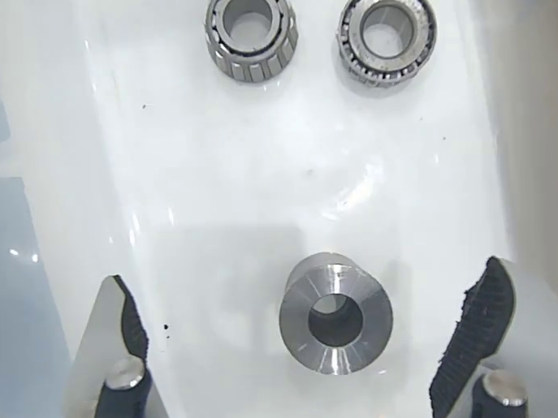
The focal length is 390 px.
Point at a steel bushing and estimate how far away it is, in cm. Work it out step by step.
Position in the image: (337, 325)
Edges: (287, 280), (379, 354)
Span in the image = √((379 − 287)² + (354 − 280)²) = 118 px
Physical span ≈ 4.0 cm
Distance = focal length × physical span ÷ span in the image = 390 × 4.0 ÷ 118 = 13.2 cm
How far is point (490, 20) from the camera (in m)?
0.156
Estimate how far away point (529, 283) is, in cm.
9.1
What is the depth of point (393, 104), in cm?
16.6
